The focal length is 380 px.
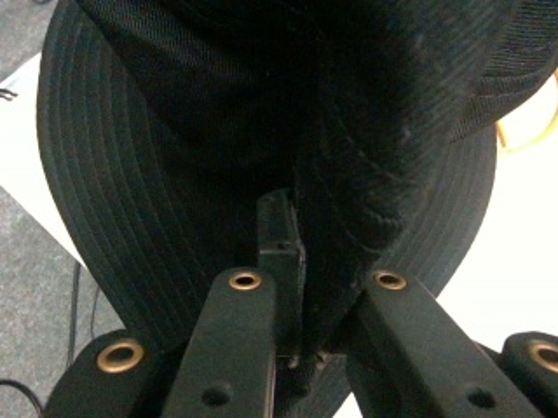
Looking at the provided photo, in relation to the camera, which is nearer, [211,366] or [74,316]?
[211,366]

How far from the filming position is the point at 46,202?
13.53 inches

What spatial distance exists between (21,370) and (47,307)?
6.05 inches

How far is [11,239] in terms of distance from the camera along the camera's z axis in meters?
0.968

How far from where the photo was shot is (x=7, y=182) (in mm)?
350

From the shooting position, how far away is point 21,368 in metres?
0.878

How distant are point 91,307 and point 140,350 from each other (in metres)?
0.995

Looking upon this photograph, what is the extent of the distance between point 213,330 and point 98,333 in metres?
0.988

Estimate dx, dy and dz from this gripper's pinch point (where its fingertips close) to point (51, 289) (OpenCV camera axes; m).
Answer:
(-0.585, 0.199, 0.818)

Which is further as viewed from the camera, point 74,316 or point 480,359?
point 74,316

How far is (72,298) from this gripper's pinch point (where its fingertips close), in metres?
0.993

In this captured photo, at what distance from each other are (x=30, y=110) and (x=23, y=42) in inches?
40.83

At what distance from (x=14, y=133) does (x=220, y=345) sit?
40.9cm

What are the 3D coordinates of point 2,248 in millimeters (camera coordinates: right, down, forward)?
(-734, 104, 961)

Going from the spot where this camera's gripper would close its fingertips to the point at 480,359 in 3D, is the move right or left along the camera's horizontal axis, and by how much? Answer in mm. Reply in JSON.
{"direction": "right", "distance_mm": 26}

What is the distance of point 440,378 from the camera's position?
55mm

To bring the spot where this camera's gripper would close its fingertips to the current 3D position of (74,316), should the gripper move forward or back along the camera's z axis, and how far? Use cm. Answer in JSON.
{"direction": "forward", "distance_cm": 80.1}

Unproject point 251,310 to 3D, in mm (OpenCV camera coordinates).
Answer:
(-5, 18, 68)

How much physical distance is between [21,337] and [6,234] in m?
0.277

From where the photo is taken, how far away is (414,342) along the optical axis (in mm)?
62

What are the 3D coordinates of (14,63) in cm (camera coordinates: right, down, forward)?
(-81.7, -45.0, 112.1)

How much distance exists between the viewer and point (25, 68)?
3.656ft

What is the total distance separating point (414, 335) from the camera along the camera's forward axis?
63mm

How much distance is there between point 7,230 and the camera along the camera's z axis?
3.196ft
